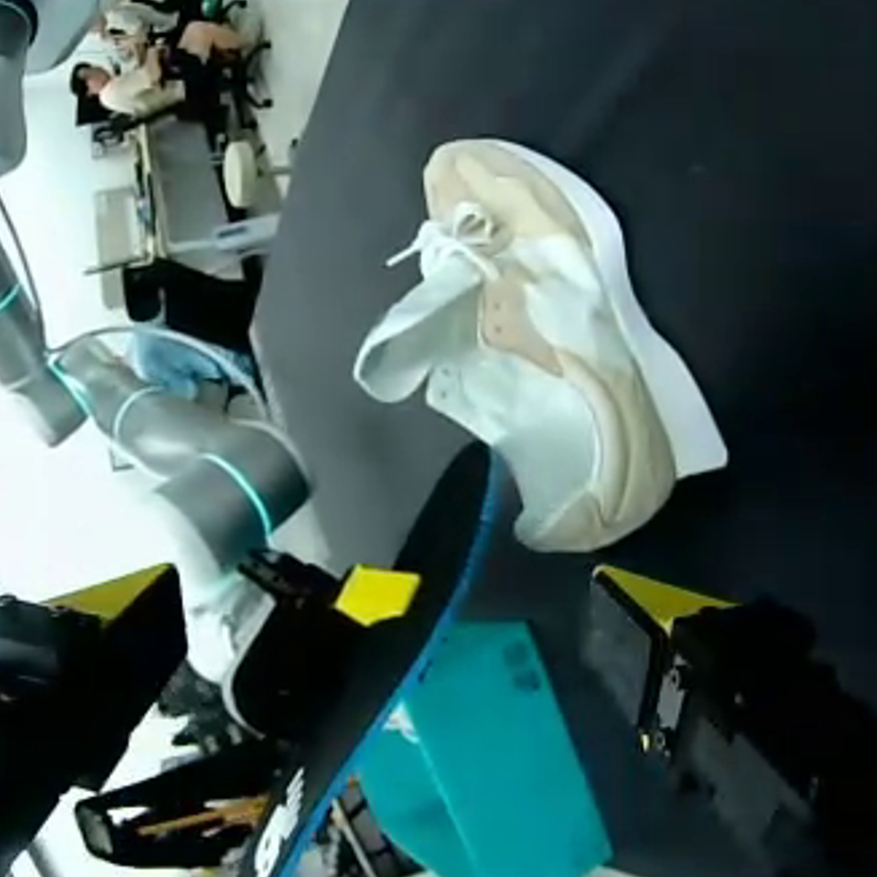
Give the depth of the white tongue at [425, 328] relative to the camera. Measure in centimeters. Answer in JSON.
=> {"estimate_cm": 28.0}
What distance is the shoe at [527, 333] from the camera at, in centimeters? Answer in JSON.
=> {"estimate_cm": 27.5}
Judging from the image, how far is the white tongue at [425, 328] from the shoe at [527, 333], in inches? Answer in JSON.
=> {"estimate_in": 2.0}
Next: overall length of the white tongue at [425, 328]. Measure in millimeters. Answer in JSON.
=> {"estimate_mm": 79}
